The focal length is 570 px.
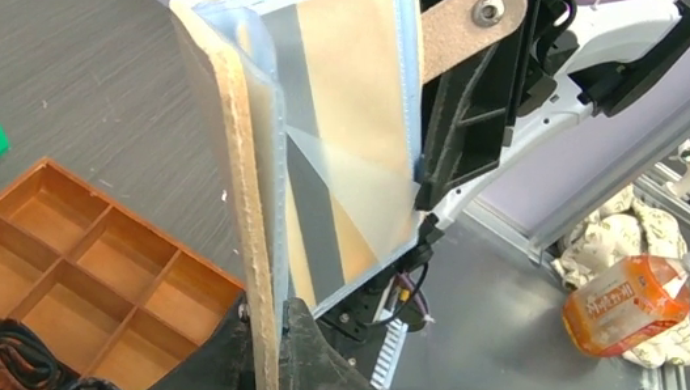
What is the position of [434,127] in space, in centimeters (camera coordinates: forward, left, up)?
(19.8, -2.9, 2.2)

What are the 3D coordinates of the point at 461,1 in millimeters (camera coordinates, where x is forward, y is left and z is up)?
(211, -40, 68)

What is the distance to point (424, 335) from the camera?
2.379ft

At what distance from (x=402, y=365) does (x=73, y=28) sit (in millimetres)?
637

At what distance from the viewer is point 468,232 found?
91.6 centimetres

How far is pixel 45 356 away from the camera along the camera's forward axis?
16.36 inches

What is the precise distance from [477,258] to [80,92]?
0.613m

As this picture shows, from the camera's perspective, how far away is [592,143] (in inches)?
34.57

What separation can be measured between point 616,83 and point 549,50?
0.219m

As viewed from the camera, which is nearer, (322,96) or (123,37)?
(322,96)

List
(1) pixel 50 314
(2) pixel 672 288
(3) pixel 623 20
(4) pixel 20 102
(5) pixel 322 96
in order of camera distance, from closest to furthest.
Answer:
(5) pixel 322 96 < (3) pixel 623 20 < (1) pixel 50 314 < (4) pixel 20 102 < (2) pixel 672 288

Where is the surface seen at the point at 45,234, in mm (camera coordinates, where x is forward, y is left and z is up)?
(545, 307, -40)

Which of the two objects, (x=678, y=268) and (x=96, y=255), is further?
(x=678, y=268)

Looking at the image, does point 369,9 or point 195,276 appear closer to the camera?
point 369,9

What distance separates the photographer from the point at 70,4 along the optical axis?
80.2 centimetres

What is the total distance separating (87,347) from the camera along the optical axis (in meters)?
0.492

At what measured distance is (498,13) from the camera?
21.3 centimetres

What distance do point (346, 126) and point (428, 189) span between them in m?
0.043

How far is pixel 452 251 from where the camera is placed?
0.863 m

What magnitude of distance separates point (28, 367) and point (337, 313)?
354mm

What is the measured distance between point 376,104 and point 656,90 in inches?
30.42

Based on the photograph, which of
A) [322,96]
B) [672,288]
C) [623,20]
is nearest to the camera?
[322,96]

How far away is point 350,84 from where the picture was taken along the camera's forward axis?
6.21 inches
